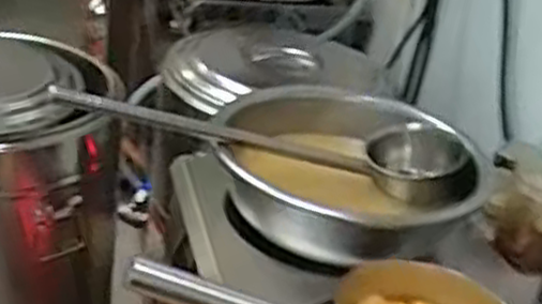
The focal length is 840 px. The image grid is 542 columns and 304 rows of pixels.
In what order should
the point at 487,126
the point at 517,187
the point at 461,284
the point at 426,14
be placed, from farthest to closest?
the point at 426,14 > the point at 487,126 > the point at 517,187 > the point at 461,284

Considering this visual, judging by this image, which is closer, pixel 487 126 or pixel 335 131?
pixel 335 131

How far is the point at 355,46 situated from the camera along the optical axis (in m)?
2.059

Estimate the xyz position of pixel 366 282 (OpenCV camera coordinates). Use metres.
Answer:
(0.115, 0.156, 1.007)

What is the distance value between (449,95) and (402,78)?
213 millimetres

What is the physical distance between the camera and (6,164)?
4.114 ft

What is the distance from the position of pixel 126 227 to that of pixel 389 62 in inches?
26.96

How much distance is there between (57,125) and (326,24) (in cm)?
85.4

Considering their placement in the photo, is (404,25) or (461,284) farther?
(404,25)

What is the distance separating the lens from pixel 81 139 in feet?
4.363

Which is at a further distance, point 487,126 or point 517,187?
point 487,126

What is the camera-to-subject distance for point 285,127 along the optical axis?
4.235 ft

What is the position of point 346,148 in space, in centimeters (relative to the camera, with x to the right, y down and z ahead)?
(11.1, -0.5, 124.6)

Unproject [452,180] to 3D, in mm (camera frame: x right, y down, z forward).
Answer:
(250, 40, 1167)

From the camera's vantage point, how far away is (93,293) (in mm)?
1529

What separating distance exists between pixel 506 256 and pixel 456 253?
0.079 meters

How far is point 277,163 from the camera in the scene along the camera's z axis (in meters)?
1.192

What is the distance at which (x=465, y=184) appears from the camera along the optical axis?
1151 mm

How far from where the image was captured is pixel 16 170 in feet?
4.210

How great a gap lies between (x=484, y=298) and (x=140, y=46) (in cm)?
200.4

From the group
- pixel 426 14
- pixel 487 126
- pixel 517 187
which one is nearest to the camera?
pixel 517 187

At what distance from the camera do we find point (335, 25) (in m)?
1.962

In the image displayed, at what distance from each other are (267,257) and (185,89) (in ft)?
1.717
